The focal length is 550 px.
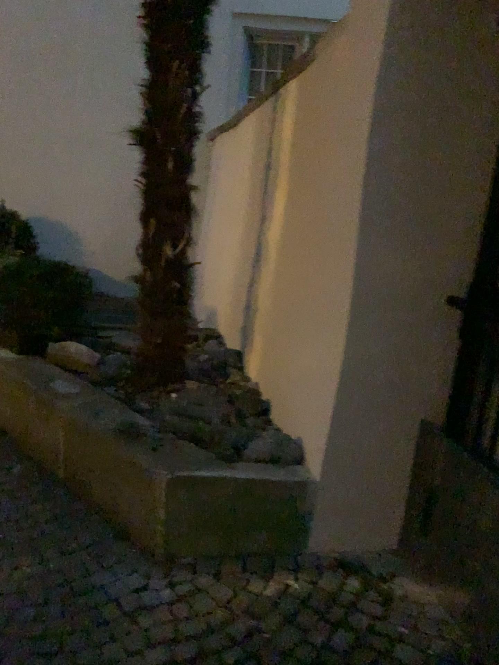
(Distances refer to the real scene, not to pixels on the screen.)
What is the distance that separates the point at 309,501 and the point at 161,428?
2.50ft

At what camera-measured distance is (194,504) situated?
83.3 inches

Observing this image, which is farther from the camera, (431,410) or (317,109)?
(317,109)

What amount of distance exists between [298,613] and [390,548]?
536 millimetres

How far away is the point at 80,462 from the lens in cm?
269

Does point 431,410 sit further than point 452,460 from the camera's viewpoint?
Yes

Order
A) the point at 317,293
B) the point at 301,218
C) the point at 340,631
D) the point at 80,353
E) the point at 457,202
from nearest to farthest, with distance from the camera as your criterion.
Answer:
the point at 340,631, the point at 457,202, the point at 317,293, the point at 301,218, the point at 80,353

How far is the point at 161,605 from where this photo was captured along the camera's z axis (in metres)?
1.91

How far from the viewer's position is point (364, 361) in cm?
203

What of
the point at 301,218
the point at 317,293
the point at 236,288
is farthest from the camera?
the point at 236,288

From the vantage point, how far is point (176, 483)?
2.10 metres

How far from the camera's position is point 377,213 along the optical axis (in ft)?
6.27

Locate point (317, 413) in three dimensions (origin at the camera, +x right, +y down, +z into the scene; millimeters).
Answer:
(292, 374, 2350)

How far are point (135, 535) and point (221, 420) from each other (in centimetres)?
63

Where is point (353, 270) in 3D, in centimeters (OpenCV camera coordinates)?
(38, -20, 201)

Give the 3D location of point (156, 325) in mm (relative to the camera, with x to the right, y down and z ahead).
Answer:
(-513, -3, 3059)

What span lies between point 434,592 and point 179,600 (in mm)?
906

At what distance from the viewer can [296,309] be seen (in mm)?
2717

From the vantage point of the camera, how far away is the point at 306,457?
7.63ft

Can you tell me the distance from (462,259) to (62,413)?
1.99 meters

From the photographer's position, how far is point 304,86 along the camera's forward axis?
2.89 metres

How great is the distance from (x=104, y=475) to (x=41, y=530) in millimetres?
334
